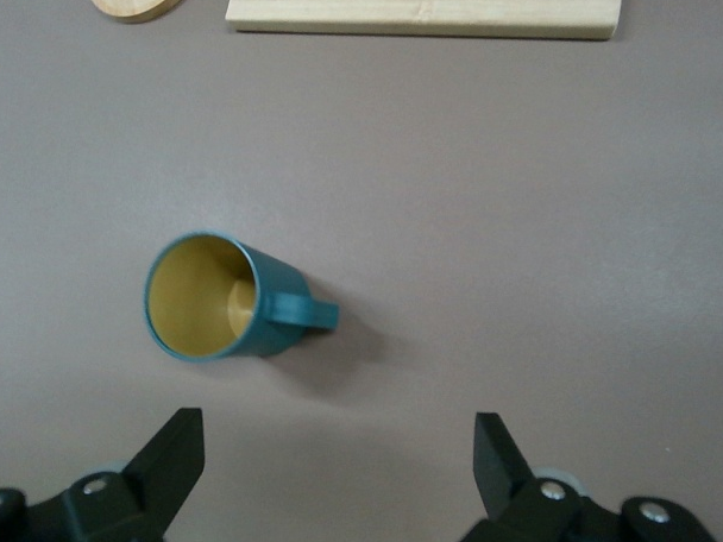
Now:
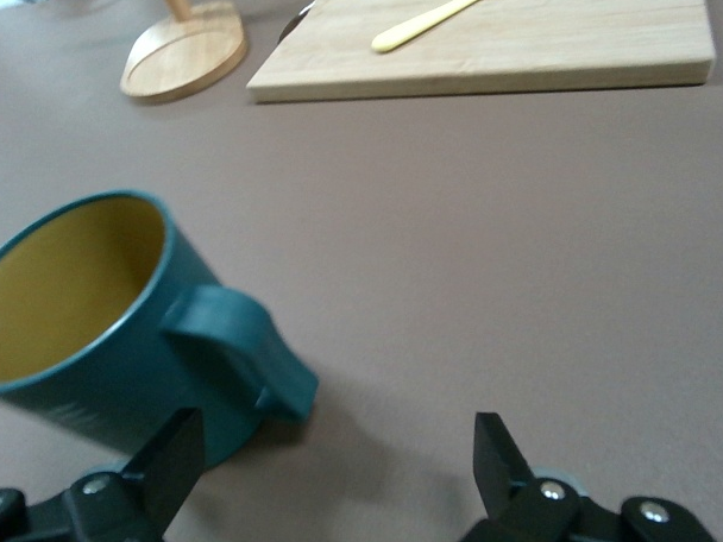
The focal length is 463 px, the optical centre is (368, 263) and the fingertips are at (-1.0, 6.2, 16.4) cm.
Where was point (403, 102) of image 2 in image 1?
[370, 41]
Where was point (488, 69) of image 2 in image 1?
[440, 19]
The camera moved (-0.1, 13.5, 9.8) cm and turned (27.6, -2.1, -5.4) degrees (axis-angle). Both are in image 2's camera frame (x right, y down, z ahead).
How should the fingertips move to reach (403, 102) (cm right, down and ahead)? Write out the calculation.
Same point in image 1: (370, 41)
Lens distortion: small
With the camera's turn undone = (370, 41) rotated by (-27.6, 2.1, 5.4) degrees = (395, 280)
Parallax in y = 280 - 102 = 178 px
Pixels from centre = 280 - 263 = 17 px
Depth = (focal length * move down - pixels from centre * move ahead) / parallax = (463 * 13.5 - 17 * 9.8) / 178 = (6250.5 - 166.6) / 178 = 6083.9 / 178 = 34.2 cm
Right of the camera = (x - centre x) * depth / focal length = (403 - 368) * 34.2 / 463 = 2.6 cm
Down from the camera = (y - centre y) * depth / focal length = (102 - 263) * 34.2 / 463 = -11.9 cm
Offset = (right, down, depth) - fingertips = (2.6, -11.9, 34.2) - (-1.0, 6.2, 16.4) = (3.6, -18.1, 17.8) cm
If I closed now, would that point be between the fingertips? no
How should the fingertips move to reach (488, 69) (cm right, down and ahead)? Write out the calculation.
Same point in image 1: (440, 19)
Lens distortion: small
With the camera's turn undone = (440, 19) rotated by (-27.6, 2.1, 5.4) degrees = (459, 268)
Parallax in y = 268 - 69 = 199 px
Pixels from centre = 268 - 263 = 5 px
Depth = (focal length * move down - pixels from centre * move ahead) / parallax = (463 * 13.5 - 5 * 9.8) / 199 = (6250.5 - 49) / 199 = 6201.5 / 199 = 31.2 cm
Right of the camera = (x - centre x) * depth / focal length = (488 - 368) * 31.2 / 463 = 8.1 cm
Down from the camera = (y - centre y) * depth / focal length = (69 - 263) * 31.2 / 463 = -13.1 cm
Offset = (right, down, depth) - fingertips = (8.1, -13.1, 31.2) - (-1.0, 6.2, 16.4) = (9.1, -19.3, 14.8) cm
If I closed now, would that point be between the fingertips? no
